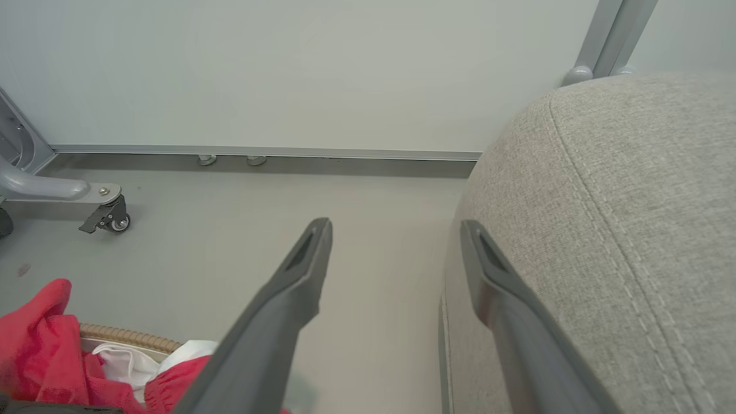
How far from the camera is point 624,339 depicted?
0.109 m

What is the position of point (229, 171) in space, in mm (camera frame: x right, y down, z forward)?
(-283, -73, 674)

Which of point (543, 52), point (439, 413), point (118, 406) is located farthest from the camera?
point (543, 52)

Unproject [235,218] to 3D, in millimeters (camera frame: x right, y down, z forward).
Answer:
(-235, 20, 585)

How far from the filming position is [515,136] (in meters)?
0.218

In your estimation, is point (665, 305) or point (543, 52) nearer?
point (665, 305)

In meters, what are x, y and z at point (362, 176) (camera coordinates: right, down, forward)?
(-0.010, -0.062, 0.644)

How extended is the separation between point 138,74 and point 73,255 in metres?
0.323

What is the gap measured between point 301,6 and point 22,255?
632 millimetres

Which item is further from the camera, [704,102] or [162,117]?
[162,117]

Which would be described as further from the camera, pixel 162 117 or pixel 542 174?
pixel 162 117

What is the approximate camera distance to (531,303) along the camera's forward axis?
0.235 ft

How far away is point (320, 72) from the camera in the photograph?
18.95 inches

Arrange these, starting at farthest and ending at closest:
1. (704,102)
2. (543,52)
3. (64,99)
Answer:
(64,99)
(543,52)
(704,102)

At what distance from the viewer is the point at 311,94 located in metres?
0.509

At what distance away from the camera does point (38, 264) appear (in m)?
0.541

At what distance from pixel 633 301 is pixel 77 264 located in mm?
719

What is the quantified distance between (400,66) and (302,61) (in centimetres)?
14.4

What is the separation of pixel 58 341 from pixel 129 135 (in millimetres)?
442

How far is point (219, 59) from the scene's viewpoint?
1.573ft

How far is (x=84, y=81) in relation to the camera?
20.56 inches

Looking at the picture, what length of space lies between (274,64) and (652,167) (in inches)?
18.63

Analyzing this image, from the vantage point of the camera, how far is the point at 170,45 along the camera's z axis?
470mm
